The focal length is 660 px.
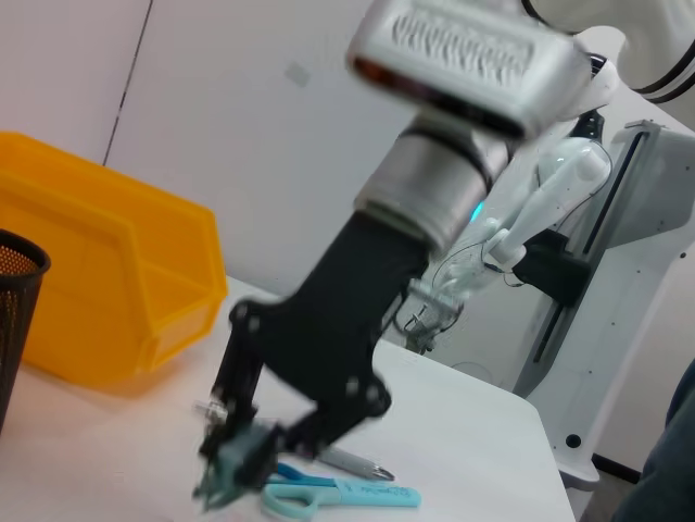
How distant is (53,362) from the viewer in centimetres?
43.8

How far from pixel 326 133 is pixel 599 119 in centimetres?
144.7

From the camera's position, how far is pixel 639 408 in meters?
2.735

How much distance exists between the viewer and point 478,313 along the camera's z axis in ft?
7.974

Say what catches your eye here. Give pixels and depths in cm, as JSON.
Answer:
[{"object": "scrap", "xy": [226, 474], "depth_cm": 31.0}]

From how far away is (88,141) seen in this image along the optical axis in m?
0.785

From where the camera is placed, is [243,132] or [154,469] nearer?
[154,469]

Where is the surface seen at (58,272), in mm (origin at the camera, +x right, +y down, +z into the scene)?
(-178, 5, 422)

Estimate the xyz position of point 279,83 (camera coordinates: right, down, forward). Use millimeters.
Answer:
(-74, -220, 805)

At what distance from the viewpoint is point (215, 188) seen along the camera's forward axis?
0.837 meters

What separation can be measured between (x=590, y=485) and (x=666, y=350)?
0.903m

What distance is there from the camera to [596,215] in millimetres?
1997

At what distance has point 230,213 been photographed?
0.842 meters

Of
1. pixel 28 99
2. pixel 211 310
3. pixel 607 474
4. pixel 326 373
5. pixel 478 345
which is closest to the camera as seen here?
pixel 326 373

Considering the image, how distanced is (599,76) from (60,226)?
1.901m

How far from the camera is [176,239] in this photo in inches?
21.12

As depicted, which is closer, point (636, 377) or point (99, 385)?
point (99, 385)

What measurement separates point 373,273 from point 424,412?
0.342 metres
